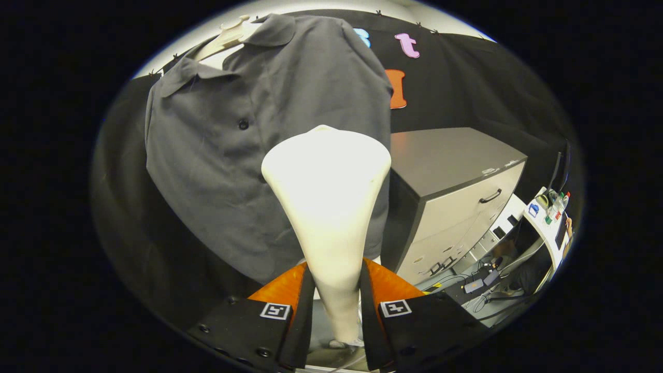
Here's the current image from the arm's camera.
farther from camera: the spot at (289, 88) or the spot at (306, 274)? The spot at (289, 88) is the more distant one.
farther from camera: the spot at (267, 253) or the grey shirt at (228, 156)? The spot at (267, 253) is the more distant one.
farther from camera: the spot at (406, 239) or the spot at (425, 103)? The spot at (425, 103) is the more distant one.
